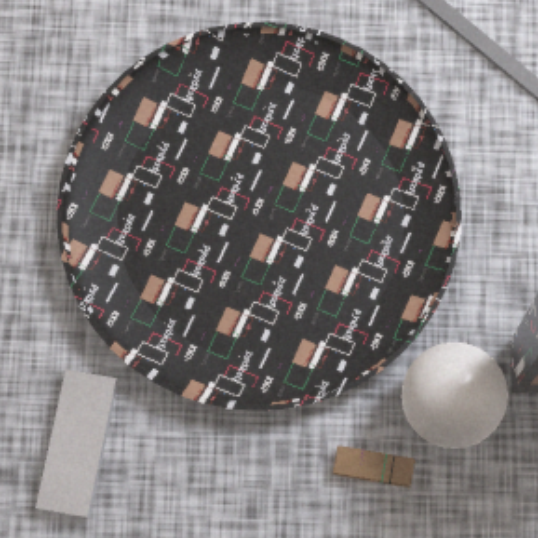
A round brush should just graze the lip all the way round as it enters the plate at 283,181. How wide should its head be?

0.255 m

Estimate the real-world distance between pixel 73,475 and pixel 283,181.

0.236 m

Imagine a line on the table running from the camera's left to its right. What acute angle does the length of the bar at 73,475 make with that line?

79°

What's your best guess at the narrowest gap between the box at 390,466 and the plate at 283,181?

0.031 m

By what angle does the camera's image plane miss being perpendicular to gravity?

15°

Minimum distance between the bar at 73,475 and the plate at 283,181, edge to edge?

0.013 m

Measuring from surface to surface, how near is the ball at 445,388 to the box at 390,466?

0.017 m

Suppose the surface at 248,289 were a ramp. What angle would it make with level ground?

0°

